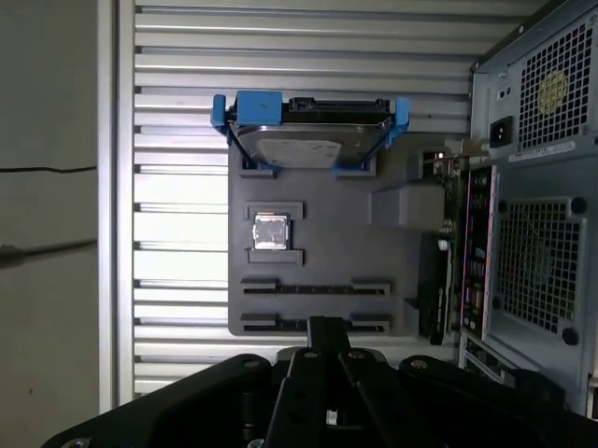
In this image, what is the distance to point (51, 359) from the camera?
4.003ft

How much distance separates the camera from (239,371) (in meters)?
0.106

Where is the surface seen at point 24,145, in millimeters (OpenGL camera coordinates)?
(-890, 270, -1181)

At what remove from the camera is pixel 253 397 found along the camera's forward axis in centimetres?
10.5

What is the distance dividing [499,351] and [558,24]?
25.3cm

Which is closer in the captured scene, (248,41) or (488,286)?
(488,286)

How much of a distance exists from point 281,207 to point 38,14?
4.352ft

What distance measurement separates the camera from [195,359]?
1.261 ft

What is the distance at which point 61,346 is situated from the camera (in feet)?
3.994

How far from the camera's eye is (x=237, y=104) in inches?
8.51

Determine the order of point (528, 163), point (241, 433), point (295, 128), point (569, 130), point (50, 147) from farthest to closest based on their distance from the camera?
1. point (50, 147)
2. point (528, 163)
3. point (569, 130)
4. point (295, 128)
5. point (241, 433)

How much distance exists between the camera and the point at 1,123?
117.7cm

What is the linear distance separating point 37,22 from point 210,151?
1.236 m

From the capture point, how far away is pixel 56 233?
1196 mm

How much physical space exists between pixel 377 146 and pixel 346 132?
48 millimetres

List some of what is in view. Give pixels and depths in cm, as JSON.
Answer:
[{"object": "grey tray", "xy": [336, 245], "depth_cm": 37.3}, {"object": "computer case", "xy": [542, 187], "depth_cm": 26.1}]

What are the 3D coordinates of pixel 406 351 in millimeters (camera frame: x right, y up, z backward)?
(112, -129, -384)

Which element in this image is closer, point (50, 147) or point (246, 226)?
point (246, 226)
